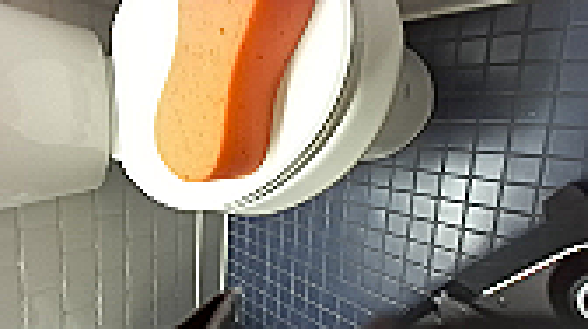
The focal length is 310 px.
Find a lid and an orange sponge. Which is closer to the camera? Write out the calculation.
Lid: at (145, 22), depth ~ 46.9 cm
Orange sponge: at (239, 33), depth ~ 24.3 cm
Comparison: 24.3 < 46.9
Answer: orange sponge
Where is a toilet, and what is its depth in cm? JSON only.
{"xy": [82, 96], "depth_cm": 59.3}
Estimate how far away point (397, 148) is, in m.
0.640
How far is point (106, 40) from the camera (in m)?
0.721
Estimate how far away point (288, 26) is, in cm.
26.4
